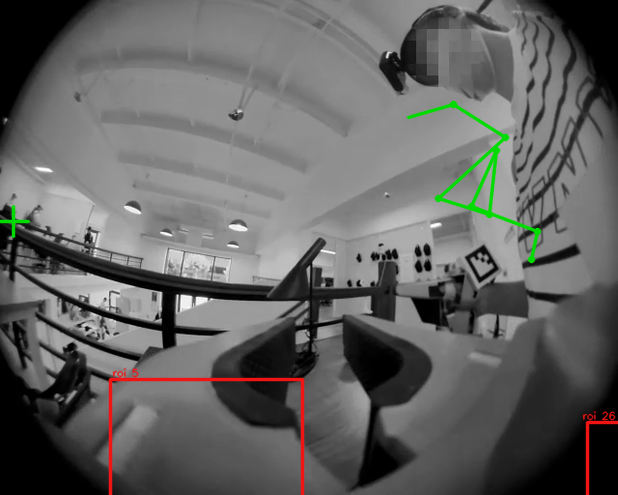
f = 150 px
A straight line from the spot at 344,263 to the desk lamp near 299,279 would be three hundred ninety-nine centimetres long.
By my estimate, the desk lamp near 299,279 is fifty-five centimetres from the camera.
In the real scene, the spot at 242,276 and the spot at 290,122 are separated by six hundred twenty-five centimetres, point to point.
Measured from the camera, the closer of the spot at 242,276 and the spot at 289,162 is the spot at 289,162.
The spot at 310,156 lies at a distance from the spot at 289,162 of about fifty-five centimetres.
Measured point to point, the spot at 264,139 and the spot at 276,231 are two hundred sixty-one centimetres apart.
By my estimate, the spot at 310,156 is three hundred thirteen centimetres from the camera.
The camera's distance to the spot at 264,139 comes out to two hundred sixty-six centimetres.
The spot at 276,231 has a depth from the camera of four hundred fifty-one centimetres.
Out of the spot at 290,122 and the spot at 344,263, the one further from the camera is the spot at 344,263.
